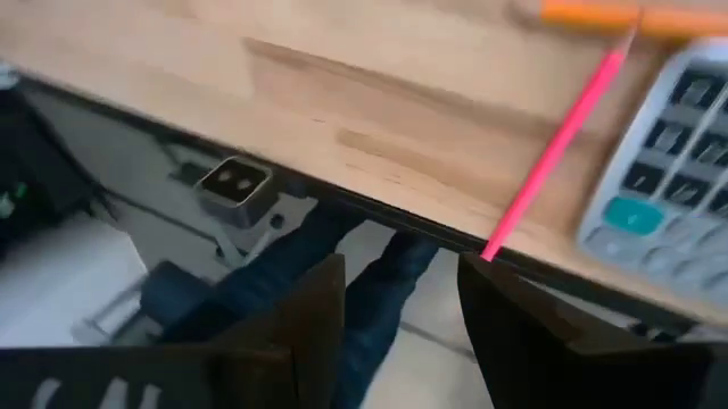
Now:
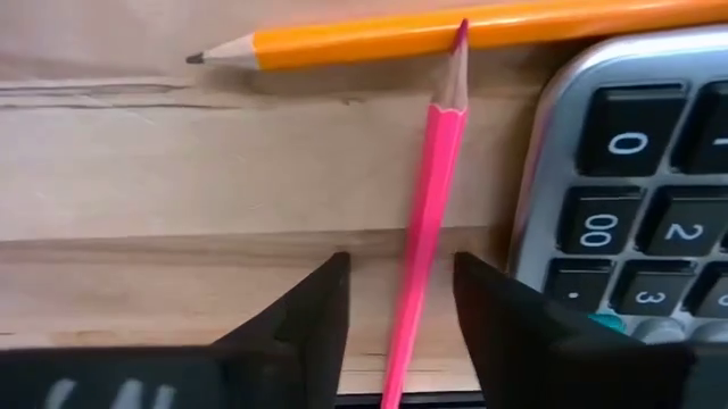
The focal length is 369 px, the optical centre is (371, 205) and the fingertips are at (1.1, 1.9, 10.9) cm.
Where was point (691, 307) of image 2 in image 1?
[713, 208]
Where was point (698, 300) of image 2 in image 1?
[719, 205]
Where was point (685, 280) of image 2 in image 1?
[709, 190]
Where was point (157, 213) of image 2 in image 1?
[444, 74]
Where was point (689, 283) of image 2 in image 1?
[712, 192]
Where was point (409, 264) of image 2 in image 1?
[552, 146]
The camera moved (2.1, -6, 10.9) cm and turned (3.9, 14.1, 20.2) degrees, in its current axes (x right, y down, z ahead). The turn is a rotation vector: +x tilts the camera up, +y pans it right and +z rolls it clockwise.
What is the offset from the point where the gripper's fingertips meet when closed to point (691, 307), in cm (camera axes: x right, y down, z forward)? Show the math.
Match in image 1: (713, 208)
Lens distortion: small
Without the rotation = (713, 208) rotated by (-3.9, -14.1, -20.2) degrees = (561, 146)
Disparity in y = 146 - 307 = -161 px
Pixels from centre = 146 - 205 = -59 px
Depth = (focal length * move down - pixels from centre * move ahead) / disparity = (369 * (-6) - (-59) * 10.9) / (-161) = (-2214 - (-643.1)) / (-161) = -1570.9 / (-161) = 9.8 cm
Right of the camera = (x - centre x) * depth / focal length = (691 - 371) * 9.8 / 369 = 8.5 cm
Down from the camera = (y - centre y) * depth / focal length = (307 - 205) * 9.8 / 369 = 2.7 cm
From the fingertips = (right, down, depth) - fingertips = (8.5, 2.7, 9.8) - (1.1, 1.9, 10.9) = (7.4, 0.8, -1.1) cm
Is that point where the fingertips would close? no
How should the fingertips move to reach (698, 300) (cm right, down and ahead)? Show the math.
Match in image 1: (719, 205)
Lens distortion: small
Without the rotation = (719, 205) rotated by (-3.9, -14.1, -20.2) degrees = (564, 142)
Disparity in y = 142 - 300 = -158 px
Pixels from centre = 142 - 205 = -63 px
Depth = (focal length * move down - pixels from centre * move ahead) / disparity = (369 * (-6) - (-63) * 10.9) / (-158) = (-2214 - (-686.7)) / (-158) = -1527.3 / (-158) = 9.7 cm
Right of the camera = (x - centre x) * depth / focal length = (698 - 371) * 9.7 / 369 = 8.6 cm
Down from the camera = (y - centre y) * depth / focal length = (300 - 205) * 9.7 / 369 = 2.5 cm
From the fingertips = (right, down, depth) - fingertips = (8.6, 2.5, 9.7) - (1.1, 1.9, 10.9) = (7.5, 0.6, -1.2) cm
Is that point where the fingertips would close? no
